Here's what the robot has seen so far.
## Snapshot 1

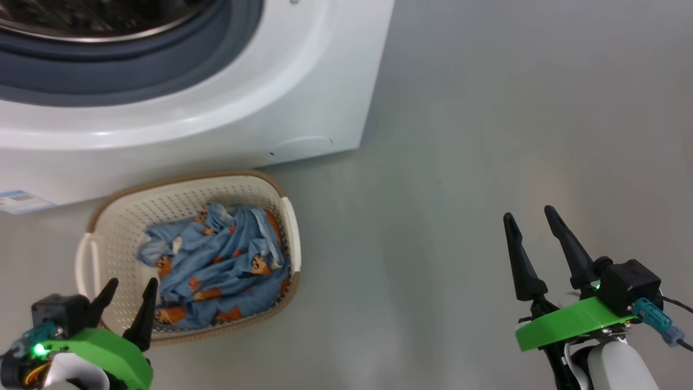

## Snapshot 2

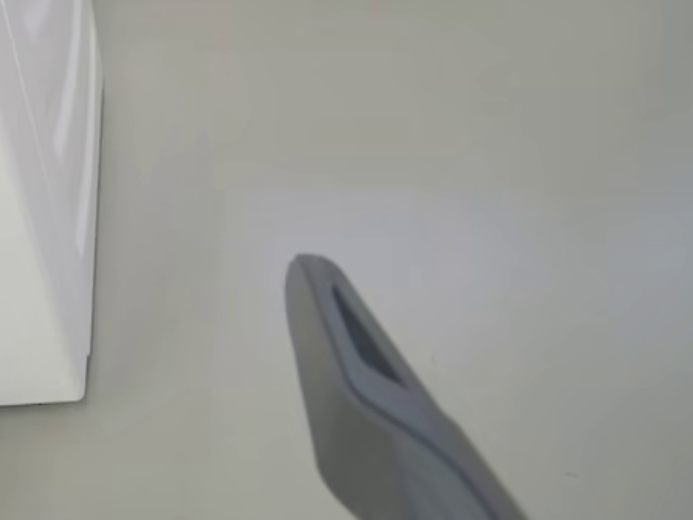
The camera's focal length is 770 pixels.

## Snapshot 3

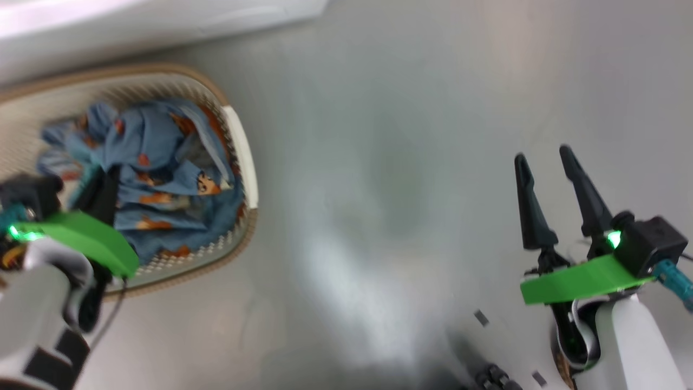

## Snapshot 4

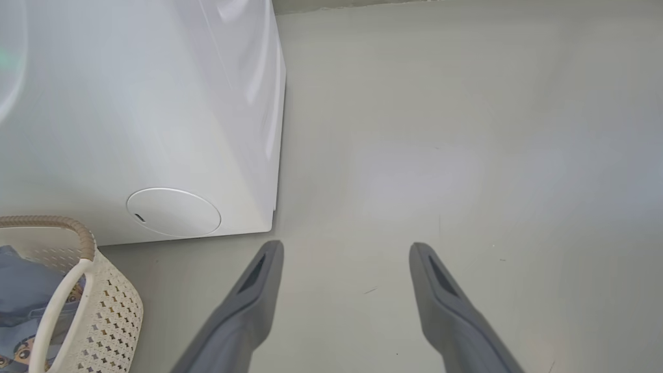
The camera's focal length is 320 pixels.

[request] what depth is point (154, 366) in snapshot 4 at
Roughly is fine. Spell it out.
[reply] Three hundred sixty-one millimetres
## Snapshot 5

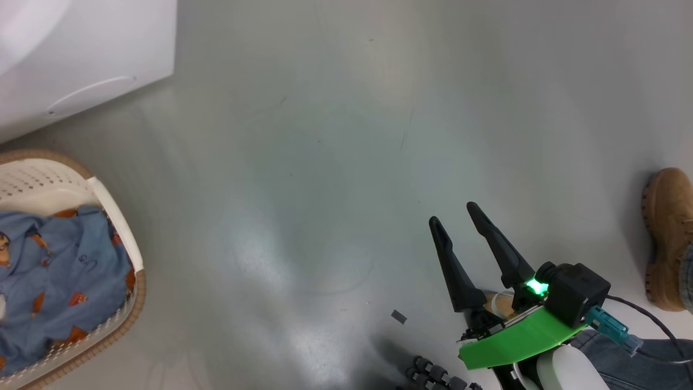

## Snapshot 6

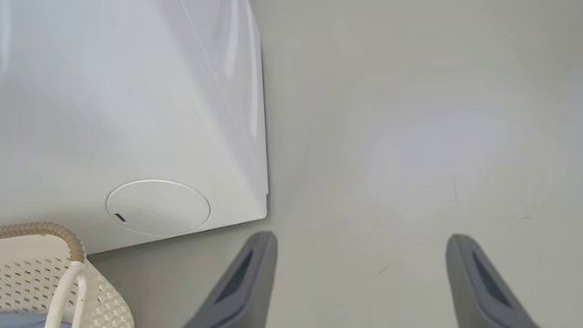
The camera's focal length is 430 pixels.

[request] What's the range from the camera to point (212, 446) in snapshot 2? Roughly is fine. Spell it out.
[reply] Five hundred twenty-five millimetres
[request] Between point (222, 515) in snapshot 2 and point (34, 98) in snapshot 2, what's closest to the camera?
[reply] Point (34, 98) in snapshot 2
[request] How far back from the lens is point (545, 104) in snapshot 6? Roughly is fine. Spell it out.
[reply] Five hundred fifty-five millimetres
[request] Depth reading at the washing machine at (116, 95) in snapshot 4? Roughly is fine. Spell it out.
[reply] Two hundred sixty-one millimetres
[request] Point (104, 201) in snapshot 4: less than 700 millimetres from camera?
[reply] Yes
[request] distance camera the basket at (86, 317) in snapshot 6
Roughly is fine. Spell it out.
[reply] Three hundred ninety-one millimetres
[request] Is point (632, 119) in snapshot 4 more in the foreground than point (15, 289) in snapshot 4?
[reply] No
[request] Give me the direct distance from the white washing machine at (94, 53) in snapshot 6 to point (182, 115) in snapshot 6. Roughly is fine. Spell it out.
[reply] Eighty-five millimetres
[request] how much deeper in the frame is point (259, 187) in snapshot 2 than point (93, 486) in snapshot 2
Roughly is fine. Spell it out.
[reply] One hundred eighty-four millimetres
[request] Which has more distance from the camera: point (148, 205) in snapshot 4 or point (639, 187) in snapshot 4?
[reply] Point (639, 187) in snapshot 4
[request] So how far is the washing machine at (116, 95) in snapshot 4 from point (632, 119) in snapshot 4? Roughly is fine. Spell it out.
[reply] Seven hundred forty-three millimetres
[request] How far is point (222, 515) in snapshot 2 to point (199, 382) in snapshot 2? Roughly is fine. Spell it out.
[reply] Ninety-four millimetres
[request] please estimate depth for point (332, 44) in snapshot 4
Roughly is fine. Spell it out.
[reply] Seven hundred sixty-five millimetres
